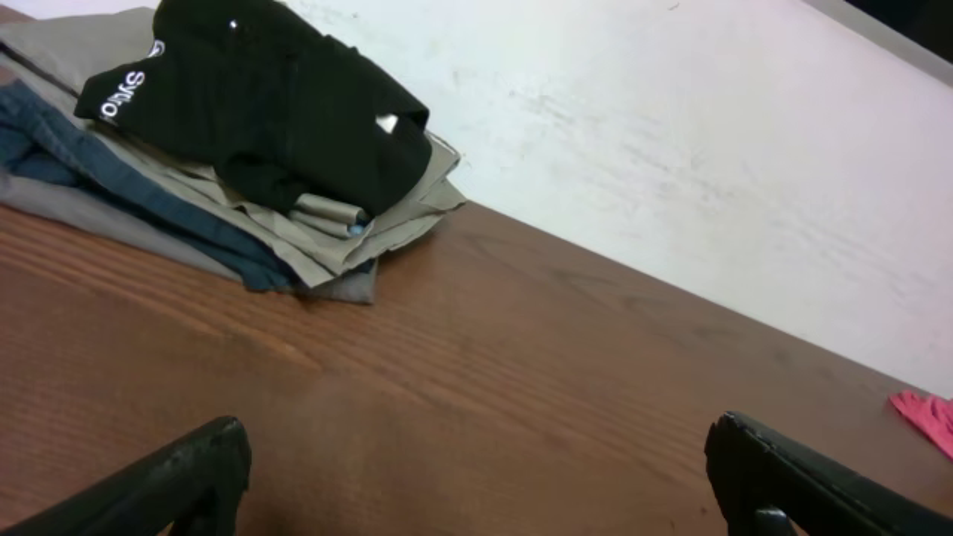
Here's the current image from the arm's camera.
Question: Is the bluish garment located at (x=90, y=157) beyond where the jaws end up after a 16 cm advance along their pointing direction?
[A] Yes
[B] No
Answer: A

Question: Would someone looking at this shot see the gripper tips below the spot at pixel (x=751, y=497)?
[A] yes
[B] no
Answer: B

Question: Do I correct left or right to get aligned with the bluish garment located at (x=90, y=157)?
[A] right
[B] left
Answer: B

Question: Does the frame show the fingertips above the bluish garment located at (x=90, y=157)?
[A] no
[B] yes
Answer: A

